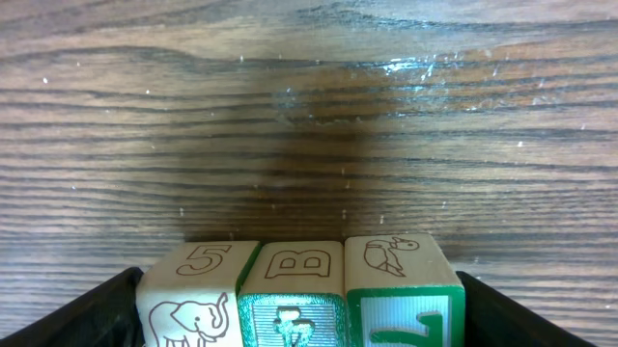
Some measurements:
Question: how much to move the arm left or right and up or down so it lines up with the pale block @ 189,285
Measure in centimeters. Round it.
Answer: Left: 3 cm, up: 1 cm

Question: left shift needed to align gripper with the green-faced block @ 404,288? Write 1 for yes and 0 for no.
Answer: 0

